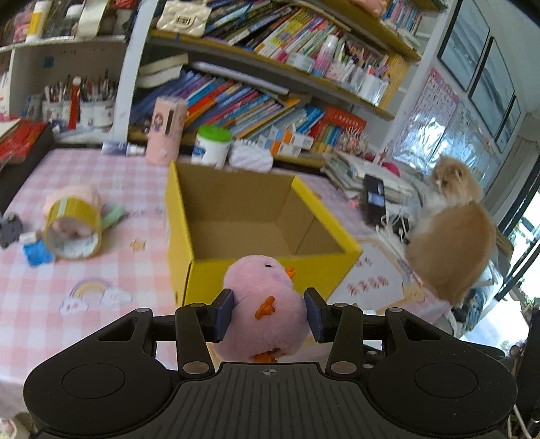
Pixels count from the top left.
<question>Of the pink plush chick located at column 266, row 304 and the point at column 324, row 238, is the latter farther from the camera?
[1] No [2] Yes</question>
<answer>2</answer>
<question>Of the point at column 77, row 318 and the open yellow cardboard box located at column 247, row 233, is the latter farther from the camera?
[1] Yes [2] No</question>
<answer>1</answer>
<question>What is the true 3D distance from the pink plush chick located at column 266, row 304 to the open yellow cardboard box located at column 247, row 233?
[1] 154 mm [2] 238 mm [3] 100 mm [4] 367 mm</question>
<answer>4</answer>
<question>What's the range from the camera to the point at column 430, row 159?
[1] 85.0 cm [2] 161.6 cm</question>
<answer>2</answer>
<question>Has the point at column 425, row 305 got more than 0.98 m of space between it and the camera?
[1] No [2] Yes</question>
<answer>1</answer>
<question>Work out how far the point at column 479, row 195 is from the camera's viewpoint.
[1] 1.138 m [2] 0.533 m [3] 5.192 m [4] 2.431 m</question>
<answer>2</answer>
